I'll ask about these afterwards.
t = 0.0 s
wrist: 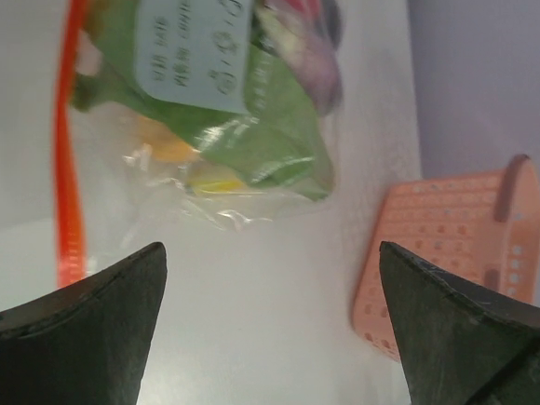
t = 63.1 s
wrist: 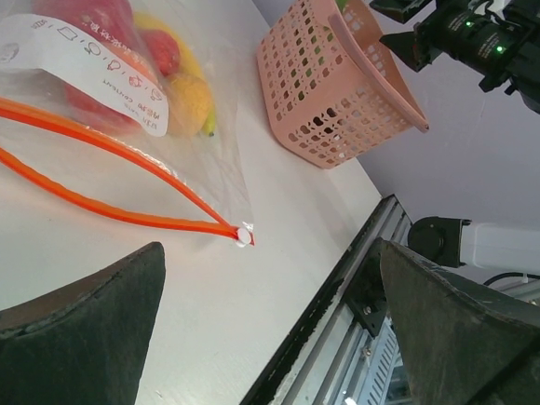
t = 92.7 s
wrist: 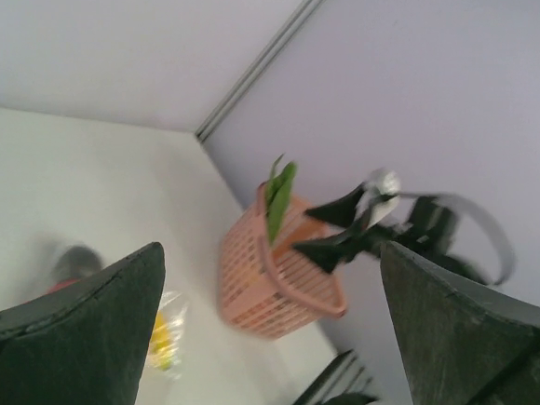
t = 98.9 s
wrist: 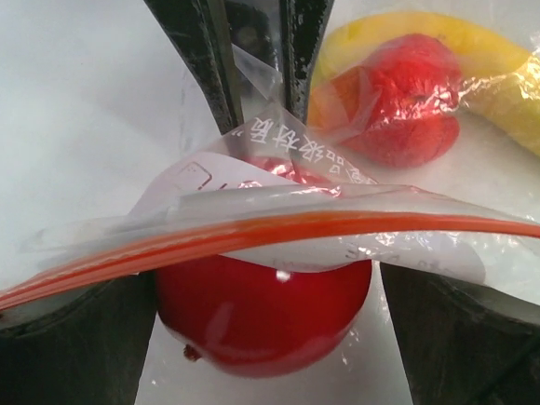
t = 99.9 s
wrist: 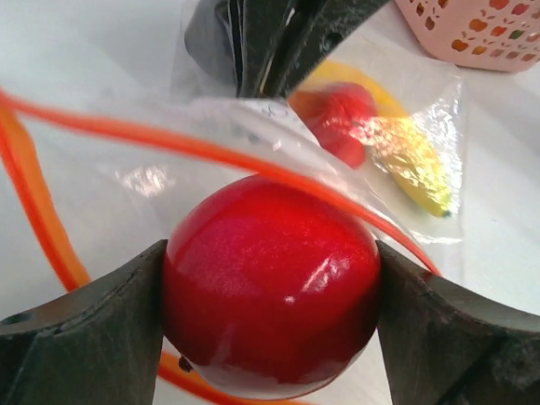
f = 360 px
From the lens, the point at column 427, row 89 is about 34 cm away.
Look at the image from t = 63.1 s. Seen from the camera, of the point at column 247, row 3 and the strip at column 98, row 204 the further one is the point at column 247, row 3.
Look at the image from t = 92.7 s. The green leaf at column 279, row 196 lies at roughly 73 cm from the camera.
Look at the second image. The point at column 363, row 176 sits 73 cm from the camera.
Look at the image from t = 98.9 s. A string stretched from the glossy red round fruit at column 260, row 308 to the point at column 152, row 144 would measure 16 cm.
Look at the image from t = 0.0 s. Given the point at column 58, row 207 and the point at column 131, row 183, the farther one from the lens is the point at column 131, row 183.
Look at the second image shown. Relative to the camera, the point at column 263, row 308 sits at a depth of 36 cm.
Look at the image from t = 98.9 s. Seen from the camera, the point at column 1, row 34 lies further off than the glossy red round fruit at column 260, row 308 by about 24 cm.
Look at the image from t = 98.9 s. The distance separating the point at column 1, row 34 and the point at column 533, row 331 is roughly 45 cm.
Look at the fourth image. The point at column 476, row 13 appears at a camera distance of 23 cm.
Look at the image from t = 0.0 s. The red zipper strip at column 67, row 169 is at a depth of 17 cm.
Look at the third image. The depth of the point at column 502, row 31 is 68 cm.
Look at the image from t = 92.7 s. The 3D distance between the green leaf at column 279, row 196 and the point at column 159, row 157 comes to 32 cm.
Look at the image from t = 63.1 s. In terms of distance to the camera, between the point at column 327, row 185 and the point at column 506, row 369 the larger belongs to the point at column 327, row 185.
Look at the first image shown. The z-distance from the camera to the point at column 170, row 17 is 17 cm.
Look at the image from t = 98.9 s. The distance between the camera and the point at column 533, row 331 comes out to 6 cm.
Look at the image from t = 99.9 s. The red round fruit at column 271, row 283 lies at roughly 10 cm from the camera.
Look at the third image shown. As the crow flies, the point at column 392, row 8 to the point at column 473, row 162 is 37 cm.
